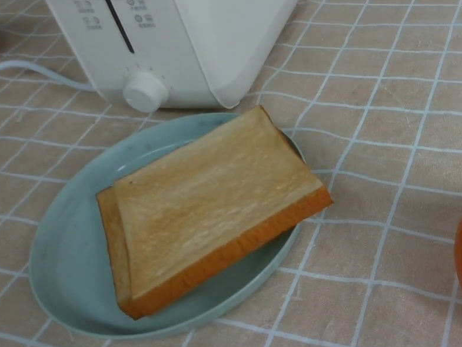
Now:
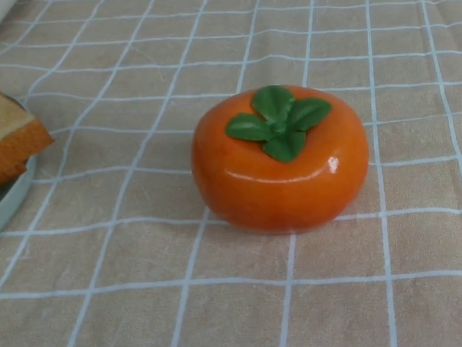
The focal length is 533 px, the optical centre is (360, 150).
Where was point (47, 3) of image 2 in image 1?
[305, 25]
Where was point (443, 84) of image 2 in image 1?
out of view
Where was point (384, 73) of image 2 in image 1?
out of view
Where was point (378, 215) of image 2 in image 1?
out of view
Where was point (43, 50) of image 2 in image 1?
[305, 79]
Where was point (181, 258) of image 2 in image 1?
[433, 338]
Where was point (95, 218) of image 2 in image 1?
[355, 272]
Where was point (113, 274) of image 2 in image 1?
[373, 337]
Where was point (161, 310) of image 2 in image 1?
out of view
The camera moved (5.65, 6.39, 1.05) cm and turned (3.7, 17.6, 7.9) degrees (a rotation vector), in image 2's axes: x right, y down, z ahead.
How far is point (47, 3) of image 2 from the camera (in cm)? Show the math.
In image 1: (305, 25)
Lens distortion: small
With the camera's turn undone = (305, 25) rotated by (-3.7, -17.6, -7.9) degrees = (114, 73)
Parallax in y = 73 - 3 = 70 px
Pixels from centre = 73 - 150 = -77 px
Depth = (focal length · move down - pixels from centre · move ahead) / parallax = (533 · 6.39 - (-77) · 1.05) / 70 = (3405.87 - (-80.85)) / 70 = 3486.72 / 70 = 49.8 cm
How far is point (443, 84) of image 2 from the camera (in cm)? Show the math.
In image 1: out of view, so can't triangulate
Depth by eye ≈ 37.6 cm
